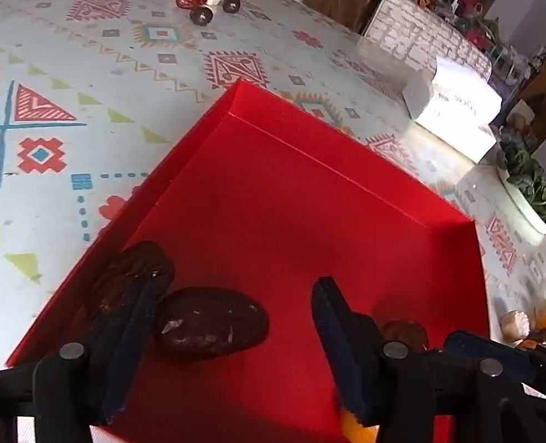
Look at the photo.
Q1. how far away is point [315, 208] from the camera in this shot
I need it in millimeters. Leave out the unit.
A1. 238

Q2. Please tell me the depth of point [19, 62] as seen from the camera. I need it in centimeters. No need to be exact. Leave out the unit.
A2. 20

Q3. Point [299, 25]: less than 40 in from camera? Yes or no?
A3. yes

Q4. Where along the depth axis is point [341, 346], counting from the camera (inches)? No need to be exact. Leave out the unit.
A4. 4

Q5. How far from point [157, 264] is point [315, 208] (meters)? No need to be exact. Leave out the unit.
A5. 0.13

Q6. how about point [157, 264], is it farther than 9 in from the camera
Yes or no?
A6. no

